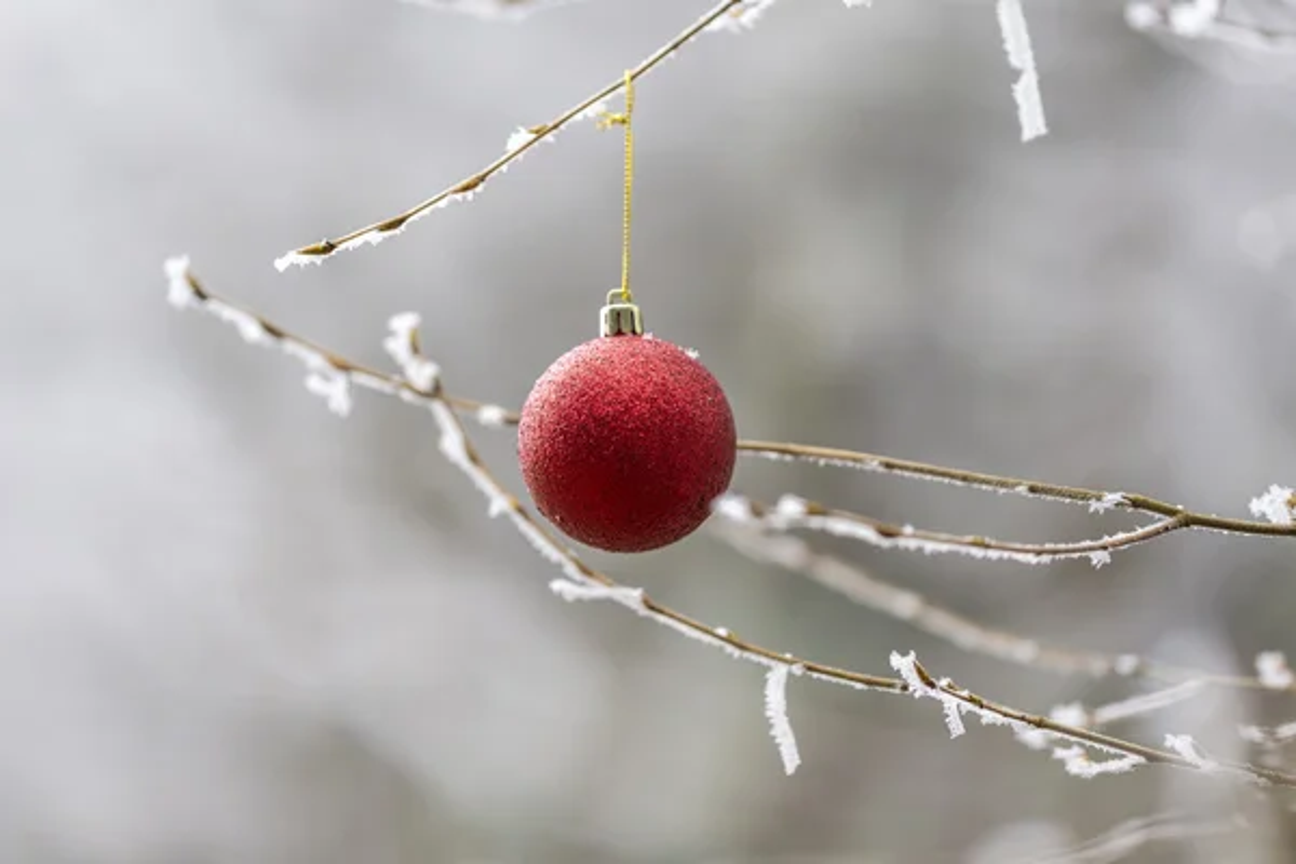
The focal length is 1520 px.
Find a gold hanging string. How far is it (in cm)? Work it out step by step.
Location: (627, 178)
Edge pixels: (627, 70), (627, 301)
Apparent size = 301 - 70 = 231 px
Real size ≈ 6.4 cm
Depth = focal length · real size / apparent size = 1520 · 6.4 / 231 = 42.1 cm
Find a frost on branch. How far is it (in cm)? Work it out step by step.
Location: (780, 716)
Edge pixels: (772, 666), (789, 774)
Apparent size = √((789 - 772)² + (774 - 666)²) = 109 px
Real size ≈ 3.2 cm
Depth = focal length · real size / apparent size = 1520 · 3.2 / 109 = 44.6 cm
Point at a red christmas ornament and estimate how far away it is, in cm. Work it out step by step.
Location: (627, 439)
Edge pixels: (623, 303), (629, 551)
Apparent size = √((629 - 623)² + (551 - 303)²) = 248 px
Real size ≈ 6.4 cm
Depth = focal length · real size / apparent size = 1520 · 6.4 / 248 = 39.2 cm
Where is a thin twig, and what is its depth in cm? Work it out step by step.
Location: (929, 538)
Edge pixels: (718, 508), (1176, 530)
Apparent size = √((1176 - 718)² + (530 - 508)²) = 459 px
Real size ≈ 13.3 cm
Depth = focal length · real size / apparent size = 1520 · 13.3 / 459 = 44.0 cm
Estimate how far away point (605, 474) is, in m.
0.39
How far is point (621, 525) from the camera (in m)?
0.40
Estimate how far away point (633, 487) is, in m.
0.39
